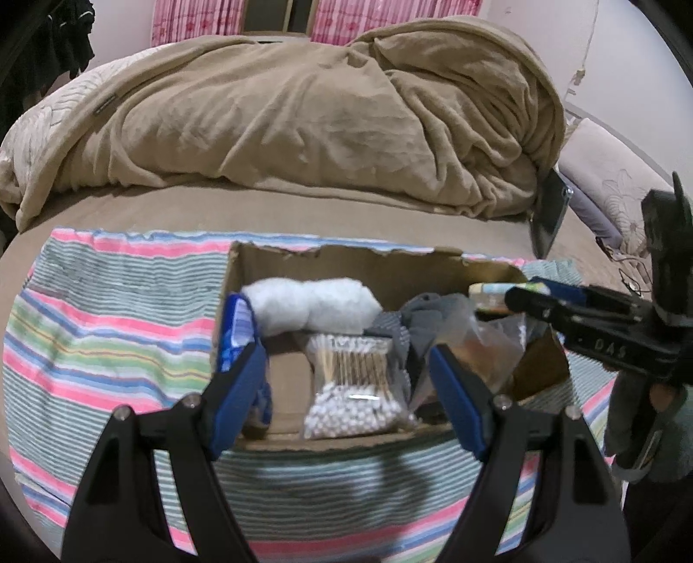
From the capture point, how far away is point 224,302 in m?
0.141

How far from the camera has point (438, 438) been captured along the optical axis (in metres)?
0.164

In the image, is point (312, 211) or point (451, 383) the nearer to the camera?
point (451, 383)

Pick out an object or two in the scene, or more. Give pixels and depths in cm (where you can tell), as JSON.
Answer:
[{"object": "white roll", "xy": [312, 303], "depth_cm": 16.8}, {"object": "cardboard box", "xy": [346, 264], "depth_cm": 19.1}, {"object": "blue packet", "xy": [234, 328], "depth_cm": 13.4}, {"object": "clear bag", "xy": [489, 346]}]

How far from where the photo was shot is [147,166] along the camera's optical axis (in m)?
0.297

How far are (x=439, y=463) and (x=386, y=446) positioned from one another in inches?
1.77

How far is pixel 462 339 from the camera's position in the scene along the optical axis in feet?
0.439

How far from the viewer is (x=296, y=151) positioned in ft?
1.115

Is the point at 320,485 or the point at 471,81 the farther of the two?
the point at 471,81

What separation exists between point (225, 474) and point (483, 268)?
0.256 meters

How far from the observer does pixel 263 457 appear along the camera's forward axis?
0.140 meters

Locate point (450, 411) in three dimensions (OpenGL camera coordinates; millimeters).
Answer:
(40, -49, -86)

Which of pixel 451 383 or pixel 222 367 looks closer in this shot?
pixel 451 383

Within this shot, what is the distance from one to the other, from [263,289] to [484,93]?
480mm

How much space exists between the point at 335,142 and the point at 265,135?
100mm

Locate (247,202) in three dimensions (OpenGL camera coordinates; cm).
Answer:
(-13.6, 10.9, -34.6)

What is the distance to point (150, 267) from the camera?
0.209 m

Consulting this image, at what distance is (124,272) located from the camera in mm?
198
